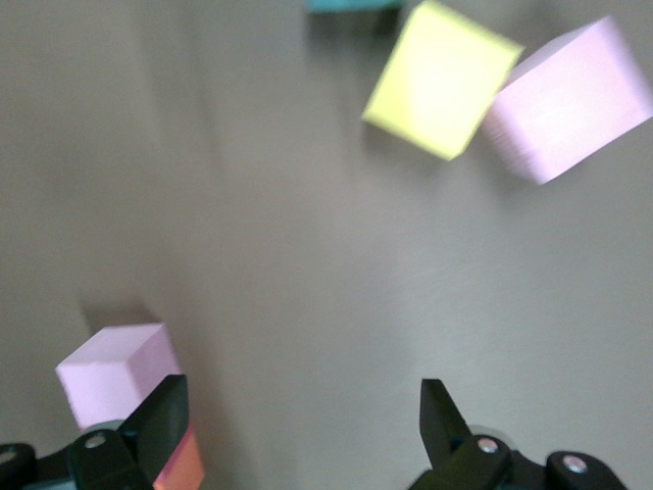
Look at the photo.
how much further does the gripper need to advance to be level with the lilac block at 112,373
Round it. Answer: 13 centimetres
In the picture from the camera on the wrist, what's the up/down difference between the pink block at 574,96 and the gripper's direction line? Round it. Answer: up by 14 centimetres
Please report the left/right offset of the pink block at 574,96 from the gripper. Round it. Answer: right by 14 centimetres
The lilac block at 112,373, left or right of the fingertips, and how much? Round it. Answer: left by 16 centimetres
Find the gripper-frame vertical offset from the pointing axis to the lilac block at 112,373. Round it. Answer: down by 4 centimetres
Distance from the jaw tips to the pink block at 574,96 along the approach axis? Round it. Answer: 6 centimetres
